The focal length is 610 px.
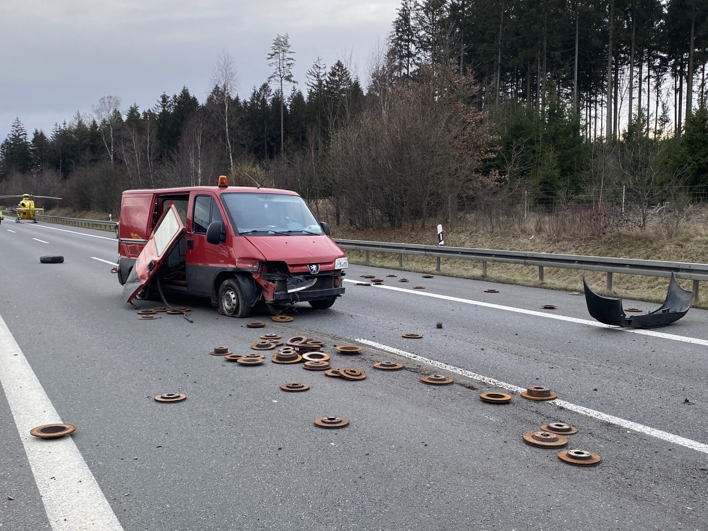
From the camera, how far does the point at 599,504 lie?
328cm

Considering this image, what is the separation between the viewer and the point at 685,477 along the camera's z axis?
3.62 meters

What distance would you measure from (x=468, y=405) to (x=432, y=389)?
51 centimetres

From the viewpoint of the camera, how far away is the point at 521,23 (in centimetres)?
4310

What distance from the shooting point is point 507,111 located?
36657mm

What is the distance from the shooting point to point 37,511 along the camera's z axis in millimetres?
3250

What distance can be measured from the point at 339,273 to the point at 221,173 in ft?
123

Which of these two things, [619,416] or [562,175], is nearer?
[619,416]

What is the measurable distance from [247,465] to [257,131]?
63970mm

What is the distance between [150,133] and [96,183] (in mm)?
9106

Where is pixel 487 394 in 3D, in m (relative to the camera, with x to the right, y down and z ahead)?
(1.12, 1.08, 5.15)

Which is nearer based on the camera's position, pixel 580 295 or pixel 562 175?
pixel 580 295

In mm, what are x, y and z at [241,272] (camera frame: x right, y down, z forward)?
(-1661, 101, 9119)

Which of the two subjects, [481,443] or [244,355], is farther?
[244,355]

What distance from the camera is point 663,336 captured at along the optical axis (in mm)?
7656

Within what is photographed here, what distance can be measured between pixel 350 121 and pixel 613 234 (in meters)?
15.7

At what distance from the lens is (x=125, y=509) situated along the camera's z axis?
3.25 m

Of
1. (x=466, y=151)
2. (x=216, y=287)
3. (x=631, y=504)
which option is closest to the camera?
(x=631, y=504)

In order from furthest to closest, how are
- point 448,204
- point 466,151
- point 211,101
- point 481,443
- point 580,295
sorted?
point 211,101 > point 466,151 > point 448,204 > point 580,295 > point 481,443

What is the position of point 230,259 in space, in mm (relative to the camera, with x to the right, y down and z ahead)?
(-1820, -96, 9097)

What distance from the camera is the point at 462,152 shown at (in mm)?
26952

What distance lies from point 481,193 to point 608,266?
12447mm

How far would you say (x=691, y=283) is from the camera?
1311cm
